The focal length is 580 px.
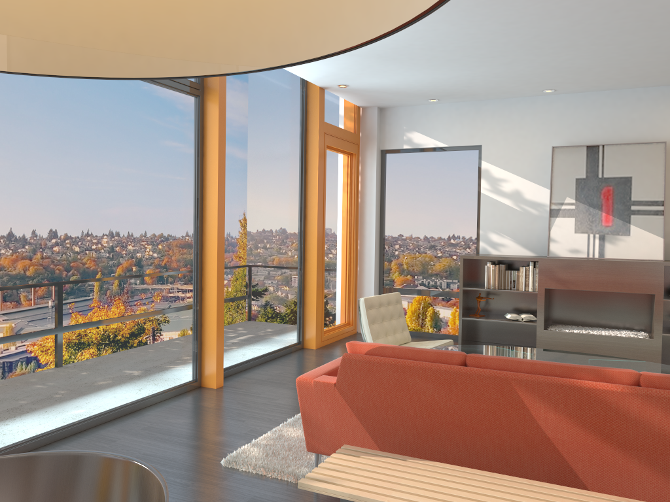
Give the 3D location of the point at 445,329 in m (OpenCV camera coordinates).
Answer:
(1.49, 1.14, 7.85)

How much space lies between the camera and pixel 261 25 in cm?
49

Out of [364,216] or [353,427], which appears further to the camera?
[364,216]

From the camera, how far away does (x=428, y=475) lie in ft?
8.58

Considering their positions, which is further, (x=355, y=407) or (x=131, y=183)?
(x=131, y=183)

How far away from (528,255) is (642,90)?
90.2 inches

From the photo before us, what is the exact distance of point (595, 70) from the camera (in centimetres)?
602

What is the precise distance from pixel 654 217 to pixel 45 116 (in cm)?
607

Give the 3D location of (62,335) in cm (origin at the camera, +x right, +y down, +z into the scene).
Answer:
(-187, 61, 397)

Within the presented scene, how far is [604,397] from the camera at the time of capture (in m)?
2.53

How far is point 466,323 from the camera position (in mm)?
7208

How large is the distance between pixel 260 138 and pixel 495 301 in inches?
141

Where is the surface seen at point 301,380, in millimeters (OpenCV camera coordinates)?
(-183, 747, 3212)

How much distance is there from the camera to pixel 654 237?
6.41 meters

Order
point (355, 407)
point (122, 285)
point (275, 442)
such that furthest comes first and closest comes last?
point (122, 285), point (275, 442), point (355, 407)

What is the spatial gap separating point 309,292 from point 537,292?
8.70 ft

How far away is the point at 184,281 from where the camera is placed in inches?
200

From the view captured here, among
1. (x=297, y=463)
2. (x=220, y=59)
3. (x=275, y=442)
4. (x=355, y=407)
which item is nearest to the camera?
(x=220, y=59)

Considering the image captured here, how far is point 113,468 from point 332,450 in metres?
2.14

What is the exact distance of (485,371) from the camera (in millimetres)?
2755

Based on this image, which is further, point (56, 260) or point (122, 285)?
point (122, 285)

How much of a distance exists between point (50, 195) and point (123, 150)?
0.75 meters

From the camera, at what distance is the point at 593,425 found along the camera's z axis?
2.58 metres
